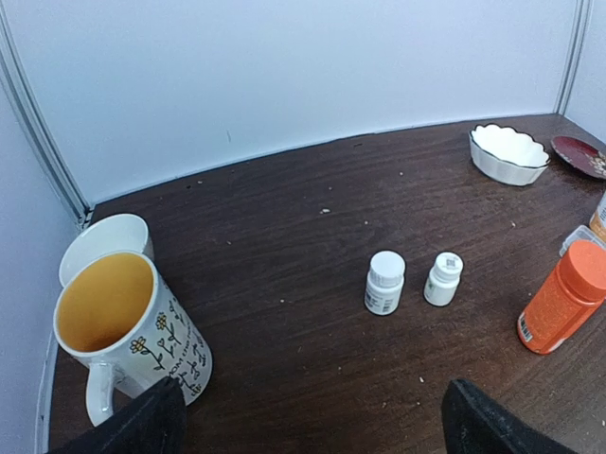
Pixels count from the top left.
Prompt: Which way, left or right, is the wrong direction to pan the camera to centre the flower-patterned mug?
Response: Right.

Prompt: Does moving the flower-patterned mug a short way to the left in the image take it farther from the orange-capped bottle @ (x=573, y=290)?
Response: Yes.

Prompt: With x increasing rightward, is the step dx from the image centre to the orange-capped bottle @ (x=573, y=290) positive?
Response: Yes.

